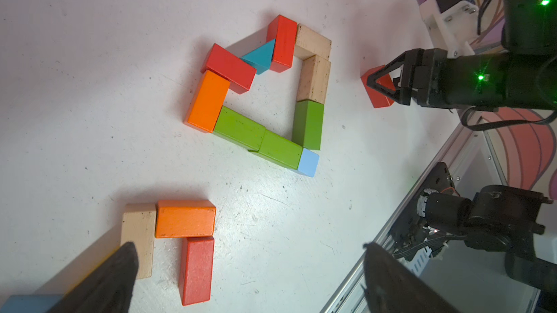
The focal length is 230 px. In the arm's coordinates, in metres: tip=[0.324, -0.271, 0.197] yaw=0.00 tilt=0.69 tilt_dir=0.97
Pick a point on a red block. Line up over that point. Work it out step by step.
Red block: pixel (376, 99)
Where the gripper would land: (179, 187)
Offset right in the image ~ 0.322 m
Offset up in the image ~ 0.119 m
Image right, in the arm's axes = (cos(yaw), sin(yaw)) = (cos(0.00), sin(0.00)) = (1.000, 0.000)
Image up, in the arm's axes = (-sin(yaw), cos(yaw)) = (0.000, 1.000)
Move = offset right * image right + offset up * image up = 0.322 * (1.000, 0.000) + 0.119 * (0.000, 1.000) = (0.322, 0.119) m
Goal = tip + move = (0.324, -0.271) + (0.322, 0.119) = (0.646, -0.152) m
Length of the move = sqrt(0.322**2 + 0.119**2) = 0.343 m
Already lined up (within 0.02 m)? 0.343 >= 0.02, so no
